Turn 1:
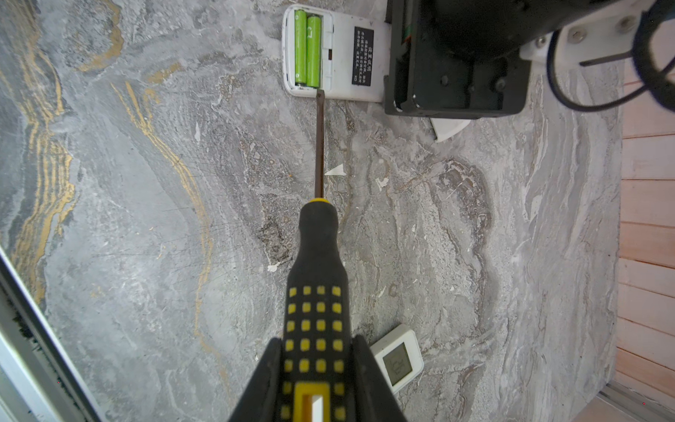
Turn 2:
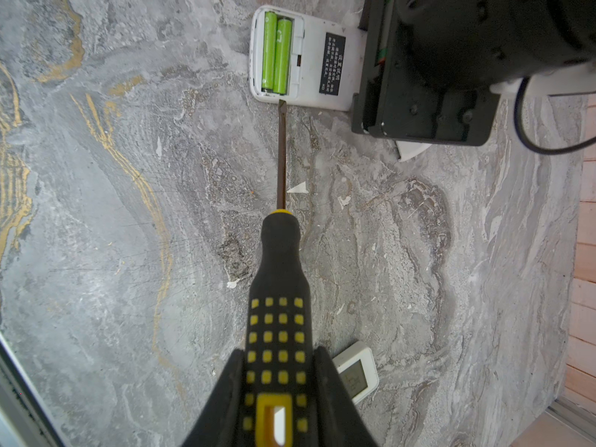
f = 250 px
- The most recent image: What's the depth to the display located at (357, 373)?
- 0.26 m
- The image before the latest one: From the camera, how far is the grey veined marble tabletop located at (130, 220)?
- 0.15 m
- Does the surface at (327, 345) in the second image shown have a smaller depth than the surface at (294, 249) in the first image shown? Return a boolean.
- false
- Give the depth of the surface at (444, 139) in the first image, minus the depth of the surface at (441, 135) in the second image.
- 0.12 m
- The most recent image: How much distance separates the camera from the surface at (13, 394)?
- 0.16 m
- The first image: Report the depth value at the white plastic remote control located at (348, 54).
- 0.19 m
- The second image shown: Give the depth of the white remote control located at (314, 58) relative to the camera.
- 0.18 m
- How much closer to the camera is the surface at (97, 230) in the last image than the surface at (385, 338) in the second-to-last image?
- 0.11 m
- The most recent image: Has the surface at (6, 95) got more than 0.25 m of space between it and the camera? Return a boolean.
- false
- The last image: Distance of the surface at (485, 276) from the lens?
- 0.37 m
